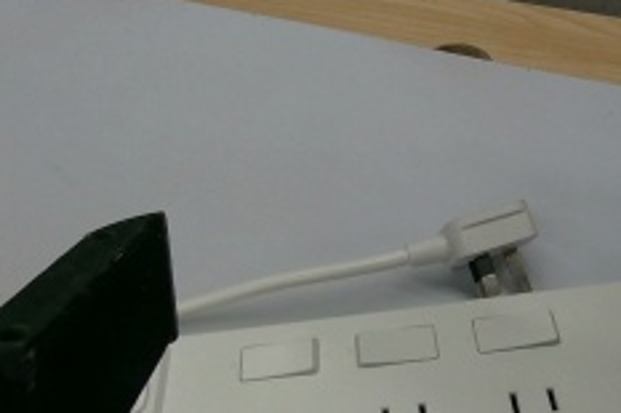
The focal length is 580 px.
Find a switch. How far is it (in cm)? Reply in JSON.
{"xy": [513, 331], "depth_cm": 21.1}
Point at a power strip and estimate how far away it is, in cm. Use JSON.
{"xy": [481, 409], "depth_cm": 19.6}
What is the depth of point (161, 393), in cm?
21.2
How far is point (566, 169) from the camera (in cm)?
29.1
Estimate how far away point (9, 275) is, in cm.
29.0
